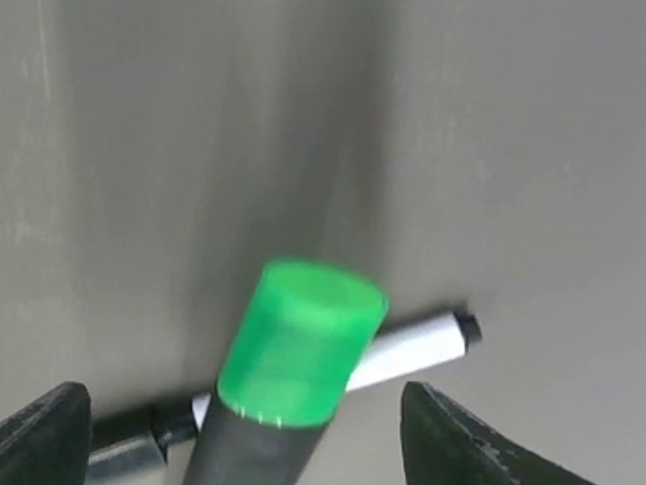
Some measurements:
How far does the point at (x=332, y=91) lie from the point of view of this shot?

Approx. 15.4 centimetres.

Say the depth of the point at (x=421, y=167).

Approx. 16.3 centimetres.

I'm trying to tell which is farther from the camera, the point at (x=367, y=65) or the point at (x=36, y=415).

The point at (x=367, y=65).

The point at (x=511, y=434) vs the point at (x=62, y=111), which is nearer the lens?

The point at (x=62, y=111).

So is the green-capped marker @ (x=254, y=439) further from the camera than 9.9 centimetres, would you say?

Yes.

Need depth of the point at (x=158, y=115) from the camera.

Approx. 15.1 centimetres.

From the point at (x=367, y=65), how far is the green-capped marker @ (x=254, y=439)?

Approx. 8.2 centimetres.

